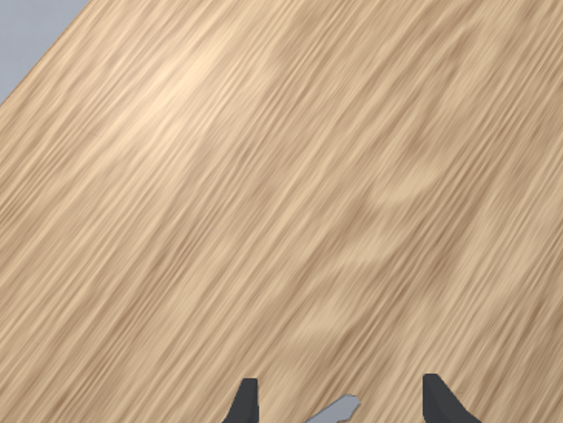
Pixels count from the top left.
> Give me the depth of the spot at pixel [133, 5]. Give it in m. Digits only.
0.188
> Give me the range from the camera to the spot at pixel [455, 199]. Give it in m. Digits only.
0.186
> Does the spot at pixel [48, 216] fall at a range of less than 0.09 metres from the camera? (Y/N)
N
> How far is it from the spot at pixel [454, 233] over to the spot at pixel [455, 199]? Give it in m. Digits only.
0.013
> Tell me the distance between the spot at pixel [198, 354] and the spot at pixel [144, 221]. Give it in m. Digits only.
0.051
